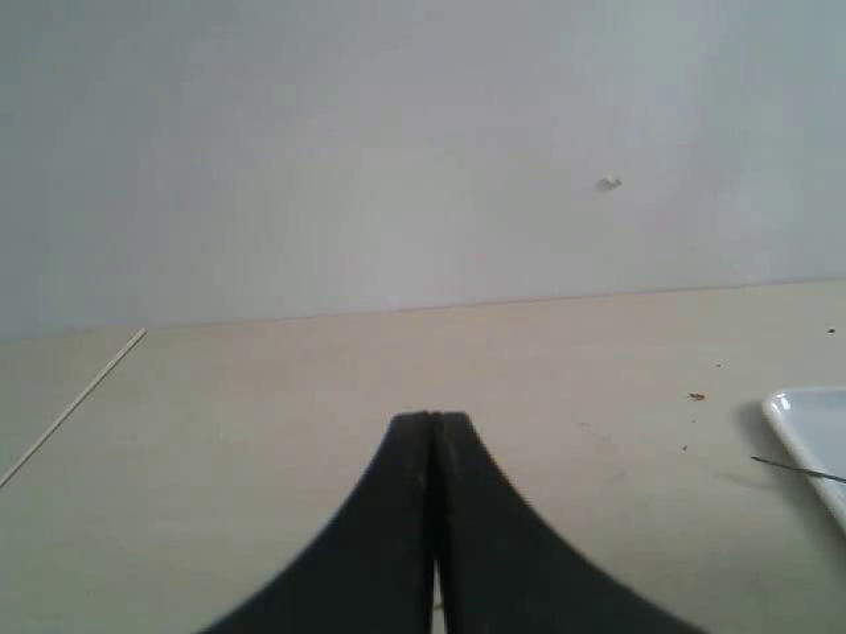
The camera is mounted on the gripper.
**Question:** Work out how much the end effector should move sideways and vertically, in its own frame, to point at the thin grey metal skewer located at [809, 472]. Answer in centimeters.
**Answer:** Shift 24.4 centimeters to the right and 18.3 centimeters down.

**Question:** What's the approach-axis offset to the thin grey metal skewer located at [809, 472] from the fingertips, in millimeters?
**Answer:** 247 millimeters or so.

